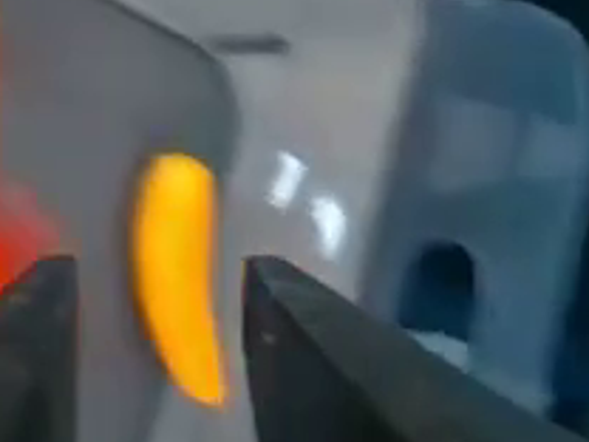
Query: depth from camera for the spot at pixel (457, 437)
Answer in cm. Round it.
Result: 7 centimeters.
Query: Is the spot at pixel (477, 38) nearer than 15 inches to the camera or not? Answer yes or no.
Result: Yes.
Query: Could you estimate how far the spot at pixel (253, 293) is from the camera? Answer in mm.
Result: 101 millimeters.
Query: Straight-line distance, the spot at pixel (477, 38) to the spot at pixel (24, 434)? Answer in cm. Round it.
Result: 14 centimeters.
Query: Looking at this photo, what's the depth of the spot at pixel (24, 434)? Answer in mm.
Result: 64 millimeters.
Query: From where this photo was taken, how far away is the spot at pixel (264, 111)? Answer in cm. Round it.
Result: 24 centimeters.
